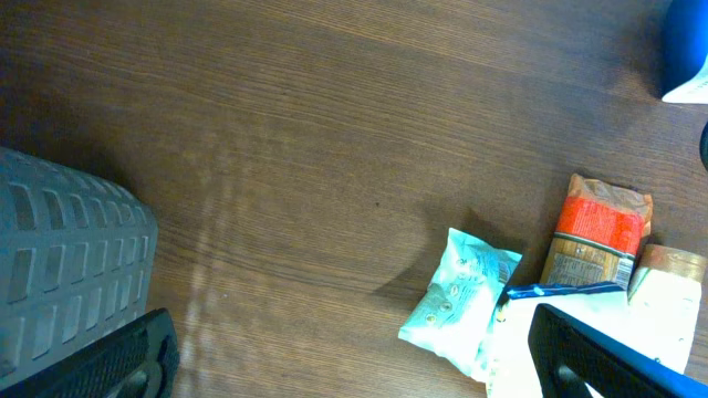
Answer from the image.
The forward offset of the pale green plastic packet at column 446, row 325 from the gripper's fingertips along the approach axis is 17.7 cm.
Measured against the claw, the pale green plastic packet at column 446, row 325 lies right.
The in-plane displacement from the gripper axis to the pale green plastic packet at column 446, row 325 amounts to 8.4 cm right and 17.9 cm down.
